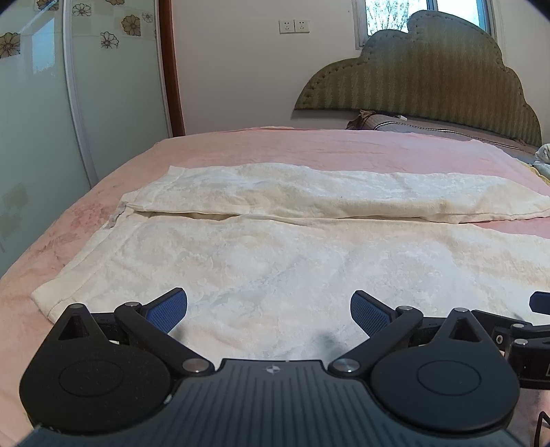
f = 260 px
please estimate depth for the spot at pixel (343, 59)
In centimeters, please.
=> Around 124.1 centimeters
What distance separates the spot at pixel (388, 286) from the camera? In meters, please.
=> Around 0.212 meters
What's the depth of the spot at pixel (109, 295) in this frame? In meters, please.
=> Around 0.198 meters
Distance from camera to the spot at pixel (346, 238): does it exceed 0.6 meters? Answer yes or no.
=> No
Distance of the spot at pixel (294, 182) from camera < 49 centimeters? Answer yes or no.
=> Yes
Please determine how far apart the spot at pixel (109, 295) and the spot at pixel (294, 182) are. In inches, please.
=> Around 10.0 inches
